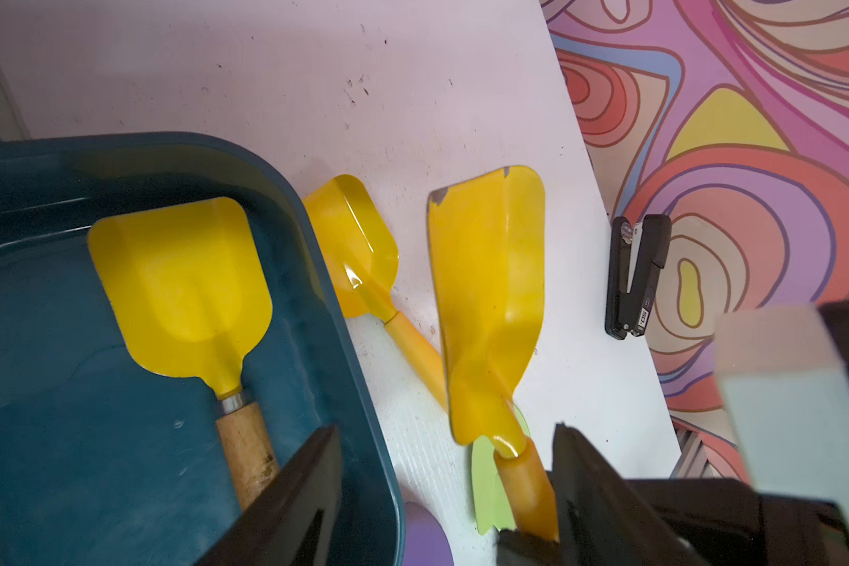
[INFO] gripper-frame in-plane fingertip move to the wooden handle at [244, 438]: left 10.6 centimeters / down 7.7 centimeters
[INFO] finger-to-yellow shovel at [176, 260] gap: 17.0 centimeters
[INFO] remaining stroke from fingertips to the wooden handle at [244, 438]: 5.9 centimeters
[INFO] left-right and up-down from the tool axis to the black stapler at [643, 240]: right 25.2 centimeters / down 9.8 centimeters
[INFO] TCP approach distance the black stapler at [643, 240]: 33.3 centimeters
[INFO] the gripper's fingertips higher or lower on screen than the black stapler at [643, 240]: lower
